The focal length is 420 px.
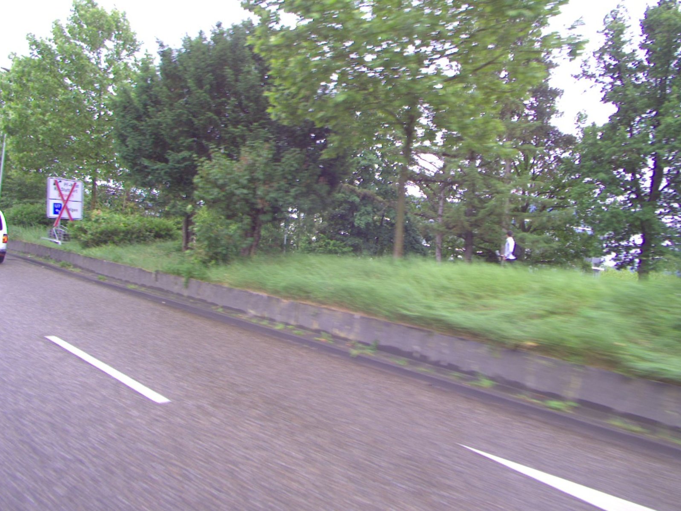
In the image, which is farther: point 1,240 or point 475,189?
point 475,189

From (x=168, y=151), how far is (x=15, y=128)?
35.0ft

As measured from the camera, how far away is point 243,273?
9.76 m

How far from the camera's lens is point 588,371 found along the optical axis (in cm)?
506

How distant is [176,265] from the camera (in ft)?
37.7

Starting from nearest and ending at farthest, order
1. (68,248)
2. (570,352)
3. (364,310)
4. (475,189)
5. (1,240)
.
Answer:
(570,352), (364,310), (1,240), (68,248), (475,189)

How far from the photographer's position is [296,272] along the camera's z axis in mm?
9410

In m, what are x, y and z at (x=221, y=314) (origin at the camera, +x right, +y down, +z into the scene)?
(-2.57, 1.24, 9.23)

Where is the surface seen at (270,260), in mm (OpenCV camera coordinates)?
(-1764, 129, 10753)

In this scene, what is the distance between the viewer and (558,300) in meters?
6.25

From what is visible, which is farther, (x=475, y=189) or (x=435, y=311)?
(x=475, y=189)

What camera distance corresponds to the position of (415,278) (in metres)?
8.16

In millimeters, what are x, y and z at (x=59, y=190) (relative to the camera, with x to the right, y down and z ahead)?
(-11800, -2614, 18461)

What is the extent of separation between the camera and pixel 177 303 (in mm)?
10321

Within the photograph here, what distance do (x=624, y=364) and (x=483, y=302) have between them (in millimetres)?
2267

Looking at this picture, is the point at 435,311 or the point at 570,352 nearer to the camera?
the point at 570,352

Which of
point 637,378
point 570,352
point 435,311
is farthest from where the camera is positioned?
point 435,311

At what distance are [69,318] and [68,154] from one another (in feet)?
58.2

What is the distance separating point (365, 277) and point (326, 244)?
21.5 metres

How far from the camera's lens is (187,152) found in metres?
12.3

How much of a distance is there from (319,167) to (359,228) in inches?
680

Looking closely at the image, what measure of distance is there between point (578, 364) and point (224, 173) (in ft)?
32.3

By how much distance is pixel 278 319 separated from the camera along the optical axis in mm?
8668
